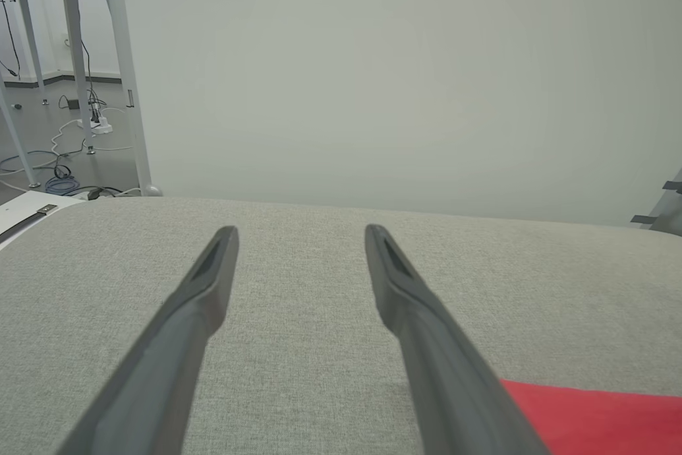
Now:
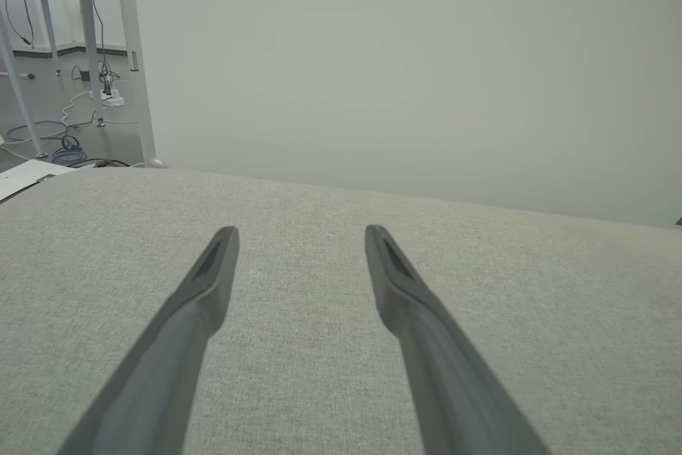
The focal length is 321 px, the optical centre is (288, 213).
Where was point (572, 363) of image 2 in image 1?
[516, 343]
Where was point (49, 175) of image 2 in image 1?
[49, 205]
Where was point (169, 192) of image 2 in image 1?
[172, 218]
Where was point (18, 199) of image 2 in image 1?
[36, 231]
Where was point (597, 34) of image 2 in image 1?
[540, 61]
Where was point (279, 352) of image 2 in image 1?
[276, 346]
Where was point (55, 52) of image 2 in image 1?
[41, 81]
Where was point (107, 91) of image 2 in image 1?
[95, 119]
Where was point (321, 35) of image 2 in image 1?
[299, 71]
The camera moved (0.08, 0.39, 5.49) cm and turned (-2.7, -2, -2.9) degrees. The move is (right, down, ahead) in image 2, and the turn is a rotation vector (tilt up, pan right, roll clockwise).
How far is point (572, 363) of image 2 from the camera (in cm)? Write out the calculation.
Same point in image 1: (516, 343)
Lens distortion: too large to triangulate
Depth by eye ≈ 22.3 cm
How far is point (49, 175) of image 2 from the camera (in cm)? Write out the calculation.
Same point in image 1: (49, 205)
Lens distortion: small
Corrected for the turn = (49, 205) rotated by (2.7, 2, 2.9) degrees = (66, 179)
Parallax in x = 66 - 49 = 17 px
Pixels from centre = 66 - 288 = -222 px
Depth = (focal length × move right - pixels from centre × move ahead) / parallax = (321 × 0.08 - (-222) × 5.49) / 17 = (25.68 - (-1218.78)) / 17 = 1244.46 / 17 = 73.2 cm
